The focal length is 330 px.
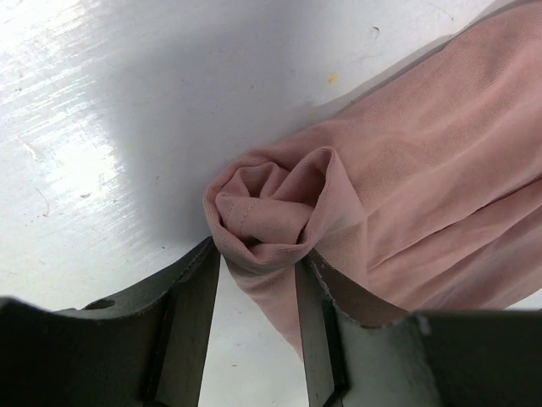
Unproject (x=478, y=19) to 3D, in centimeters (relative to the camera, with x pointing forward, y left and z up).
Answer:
(12.5, -8.0, 7.1)

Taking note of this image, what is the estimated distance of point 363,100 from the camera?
129mm

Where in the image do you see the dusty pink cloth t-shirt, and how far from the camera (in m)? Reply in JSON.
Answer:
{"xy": [424, 170], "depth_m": 0.145}

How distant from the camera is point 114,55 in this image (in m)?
0.098

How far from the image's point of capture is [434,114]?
5.17 inches

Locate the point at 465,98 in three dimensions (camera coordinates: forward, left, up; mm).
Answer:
(130, -78, 42)

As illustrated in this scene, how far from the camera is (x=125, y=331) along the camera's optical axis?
5.5 centimetres

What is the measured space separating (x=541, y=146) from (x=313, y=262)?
0.137m

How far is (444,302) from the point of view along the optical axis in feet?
0.743

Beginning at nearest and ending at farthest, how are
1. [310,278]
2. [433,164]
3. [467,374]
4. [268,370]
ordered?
[467,374]
[310,278]
[433,164]
[268,370]

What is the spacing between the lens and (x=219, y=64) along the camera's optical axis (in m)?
0.108

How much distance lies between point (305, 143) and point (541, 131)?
0.121 metres

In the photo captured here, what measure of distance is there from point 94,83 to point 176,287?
0.068 m

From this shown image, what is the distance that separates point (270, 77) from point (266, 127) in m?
0.019

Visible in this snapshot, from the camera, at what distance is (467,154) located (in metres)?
0.154

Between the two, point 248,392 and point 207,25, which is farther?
point 248,392

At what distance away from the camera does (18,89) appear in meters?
0.096

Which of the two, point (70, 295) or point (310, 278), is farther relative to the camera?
point (70, 295)
